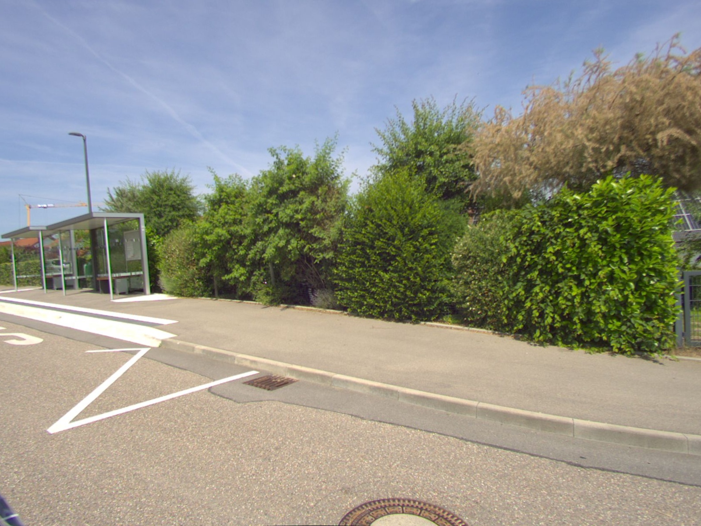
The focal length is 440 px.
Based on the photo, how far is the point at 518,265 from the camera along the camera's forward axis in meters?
6.94

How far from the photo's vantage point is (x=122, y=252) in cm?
1479

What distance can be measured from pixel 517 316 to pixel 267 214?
553 centimetres

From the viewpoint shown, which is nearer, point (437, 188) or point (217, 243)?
point (437, 188)

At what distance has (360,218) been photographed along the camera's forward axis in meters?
8.76

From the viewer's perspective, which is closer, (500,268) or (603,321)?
(603,321)

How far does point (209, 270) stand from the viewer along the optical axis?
1264 centimetres

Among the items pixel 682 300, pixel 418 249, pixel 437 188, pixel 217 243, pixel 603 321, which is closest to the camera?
pixel 682 300

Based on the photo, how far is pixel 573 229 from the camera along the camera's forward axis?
6339mm

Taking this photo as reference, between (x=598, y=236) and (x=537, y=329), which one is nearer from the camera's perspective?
(x=598, y=236)

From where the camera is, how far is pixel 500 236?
23.4ft

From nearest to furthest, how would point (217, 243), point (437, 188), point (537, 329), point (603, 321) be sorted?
1. point (603, 321)
2. point (537, 329)
3. point (437, 188)
4. point (217, 243)

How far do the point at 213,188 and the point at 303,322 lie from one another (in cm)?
521

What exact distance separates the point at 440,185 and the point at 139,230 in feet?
33.7

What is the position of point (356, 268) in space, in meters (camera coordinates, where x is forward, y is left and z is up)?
(8.83, -0.10, -0.11)

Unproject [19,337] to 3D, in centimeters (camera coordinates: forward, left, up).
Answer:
(850, 677, -148)

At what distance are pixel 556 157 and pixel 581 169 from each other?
38 cm

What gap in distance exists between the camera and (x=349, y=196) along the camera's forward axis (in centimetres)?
948

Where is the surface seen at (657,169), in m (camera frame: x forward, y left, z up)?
(6.82, -4.54, 1.35)

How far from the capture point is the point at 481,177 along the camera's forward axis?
8.85 metres

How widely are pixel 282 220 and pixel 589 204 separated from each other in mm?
5618

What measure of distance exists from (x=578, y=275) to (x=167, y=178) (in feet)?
46.6

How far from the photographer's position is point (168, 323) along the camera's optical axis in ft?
27.5
